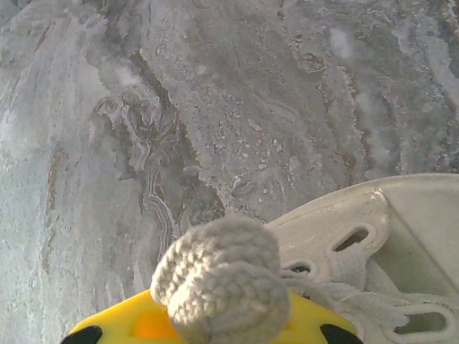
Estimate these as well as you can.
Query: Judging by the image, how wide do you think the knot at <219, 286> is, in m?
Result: 0.021 m.
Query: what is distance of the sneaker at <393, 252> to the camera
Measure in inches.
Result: 5.4 in.
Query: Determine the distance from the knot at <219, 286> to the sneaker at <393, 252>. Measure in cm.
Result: 11.4 cm.
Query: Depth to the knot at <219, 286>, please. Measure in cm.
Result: 5.2 cm.
